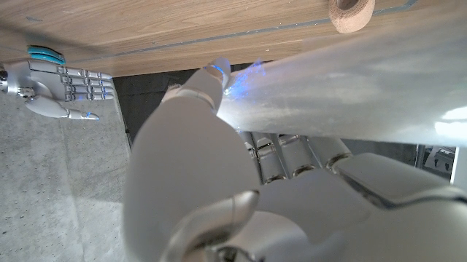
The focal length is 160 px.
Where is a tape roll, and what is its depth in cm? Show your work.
Position in the image: (351, 13)
Edges: (329, 16), (371, 16)
Span in pixels = 371 - 329 = 42 px
Actual span: about 6.7 cm
Depth = focal length * actual span / span in pixels = 160 * 6.7 / 42 = 25.5 cm
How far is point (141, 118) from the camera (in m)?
1.04
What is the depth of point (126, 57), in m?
0.59
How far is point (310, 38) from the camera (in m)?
0.47
